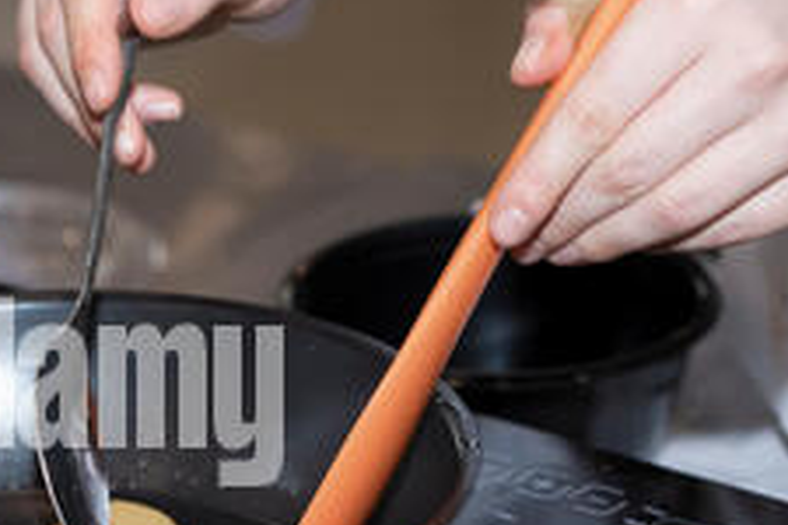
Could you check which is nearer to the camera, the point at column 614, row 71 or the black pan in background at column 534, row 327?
the point at column 614, row 71

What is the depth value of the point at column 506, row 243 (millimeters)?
1082mm

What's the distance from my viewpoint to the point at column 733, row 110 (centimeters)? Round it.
109cm

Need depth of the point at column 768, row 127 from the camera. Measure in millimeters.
1099mm

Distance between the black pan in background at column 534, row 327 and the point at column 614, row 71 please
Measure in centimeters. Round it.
34cm

